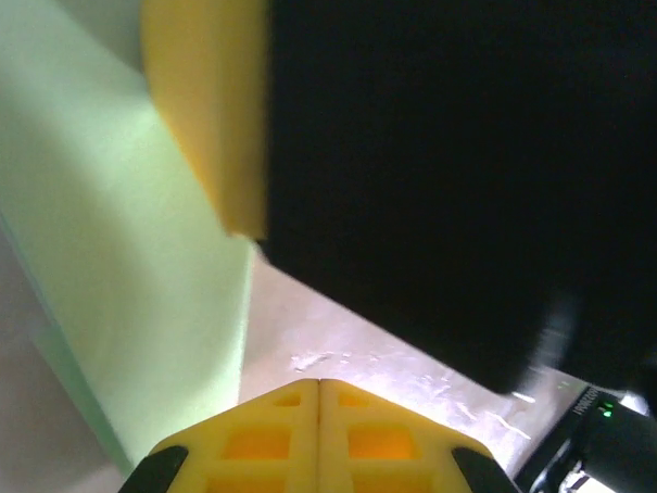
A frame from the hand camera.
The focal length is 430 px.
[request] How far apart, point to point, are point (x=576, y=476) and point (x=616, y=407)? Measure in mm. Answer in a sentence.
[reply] A string stretched from point (x=576, y=476) to point (x=616, y=407) would measure 61 mm.
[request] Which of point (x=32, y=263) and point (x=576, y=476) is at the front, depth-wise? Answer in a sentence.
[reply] In the depth comparison of point (x=32, y=263) and point (x=576, y=476), the closer one is point (x=32, y=263).
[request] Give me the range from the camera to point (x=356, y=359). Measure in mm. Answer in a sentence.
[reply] The camera's distance to point (x=356, y=359) comes out to 128 mm.
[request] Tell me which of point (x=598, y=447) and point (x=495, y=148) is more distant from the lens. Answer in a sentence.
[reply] Out of point (x=598, y=447) and point (x=495, y=148), the one further from the camera is point (x=598, y=447).
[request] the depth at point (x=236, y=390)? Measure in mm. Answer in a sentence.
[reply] Along the camera's viewing axis, point (x=236, y=390) is 101 mm out.
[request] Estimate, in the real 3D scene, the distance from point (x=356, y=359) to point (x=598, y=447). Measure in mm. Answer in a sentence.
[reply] As the crow flies, point (x=356, y=359) to point (x=598, y=447) is 292 mm.
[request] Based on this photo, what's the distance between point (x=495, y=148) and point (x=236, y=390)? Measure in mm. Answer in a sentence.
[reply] The direct distance between point (x=495, y=148) and point (x=236, y=390) works out to 86 mm.
